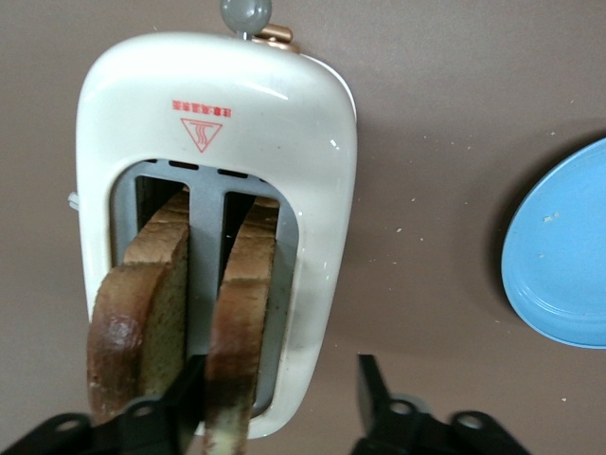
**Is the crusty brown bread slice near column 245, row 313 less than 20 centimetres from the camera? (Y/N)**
Y.

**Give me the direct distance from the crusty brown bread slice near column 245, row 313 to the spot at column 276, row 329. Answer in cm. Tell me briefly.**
Roughly 5.7 centimetres in a straight line.

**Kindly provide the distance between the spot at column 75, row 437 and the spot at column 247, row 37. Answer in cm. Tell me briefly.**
Estimated: 16.9 centimetres.

